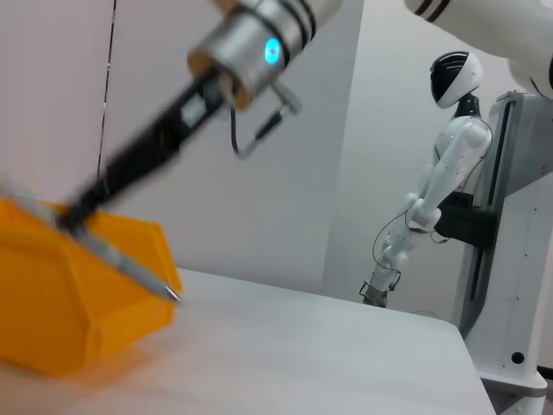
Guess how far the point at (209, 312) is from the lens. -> 66 cm.
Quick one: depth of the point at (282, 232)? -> 86 cm.
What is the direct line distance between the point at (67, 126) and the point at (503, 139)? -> 165 cm.
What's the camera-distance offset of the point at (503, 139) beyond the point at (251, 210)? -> 109 cm.
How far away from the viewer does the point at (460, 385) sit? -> 55 cm.
